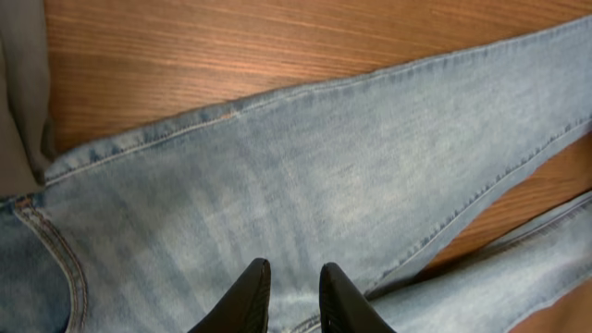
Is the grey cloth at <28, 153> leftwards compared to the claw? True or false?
true

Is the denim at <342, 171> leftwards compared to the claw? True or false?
false

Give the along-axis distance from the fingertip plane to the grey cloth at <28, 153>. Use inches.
approximately 3.4 inches

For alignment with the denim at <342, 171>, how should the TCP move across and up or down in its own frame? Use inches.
right by 1.7 inches, then down by 2.2 inches

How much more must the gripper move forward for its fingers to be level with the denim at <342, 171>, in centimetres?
approximately 18.4 centimetres

